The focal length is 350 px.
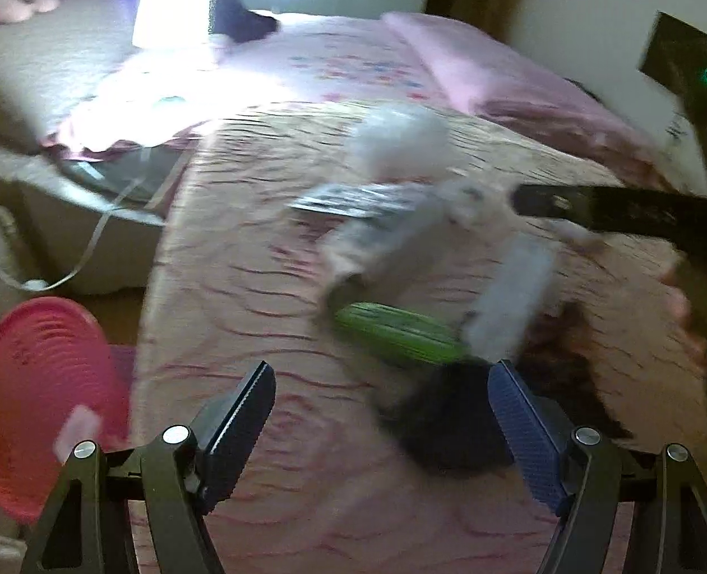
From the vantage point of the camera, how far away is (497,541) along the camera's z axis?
12.7cm

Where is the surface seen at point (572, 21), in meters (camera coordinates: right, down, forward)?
(1.766, -2.210, 1.791)

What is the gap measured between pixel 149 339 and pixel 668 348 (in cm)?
41.1

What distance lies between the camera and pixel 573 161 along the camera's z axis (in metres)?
0.422

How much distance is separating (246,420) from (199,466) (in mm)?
24

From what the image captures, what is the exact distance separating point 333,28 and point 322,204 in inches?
70.12

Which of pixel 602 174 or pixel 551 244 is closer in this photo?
pixel 551 244

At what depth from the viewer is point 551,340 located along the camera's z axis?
6.97 inches

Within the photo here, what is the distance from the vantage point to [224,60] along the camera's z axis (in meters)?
0.927

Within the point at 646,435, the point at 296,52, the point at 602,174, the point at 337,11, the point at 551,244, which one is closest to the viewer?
the point at 646,435

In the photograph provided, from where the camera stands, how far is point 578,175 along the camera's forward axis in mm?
394

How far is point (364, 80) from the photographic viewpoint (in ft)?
2.860

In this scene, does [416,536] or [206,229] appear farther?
[206,229]

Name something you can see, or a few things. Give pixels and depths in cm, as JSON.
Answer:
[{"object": "dark mass", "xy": [452, 427], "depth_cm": 16.6}, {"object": "white box", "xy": [511, 293], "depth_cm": 20.1}, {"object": "green packet", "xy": [399, 332], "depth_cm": 15.7}]

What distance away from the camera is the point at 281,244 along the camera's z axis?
8.99 inches

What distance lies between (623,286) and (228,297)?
0.339 m

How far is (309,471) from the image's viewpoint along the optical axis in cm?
14.4

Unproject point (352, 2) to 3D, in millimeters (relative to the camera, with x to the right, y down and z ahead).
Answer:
(-68, -2712, 2494)
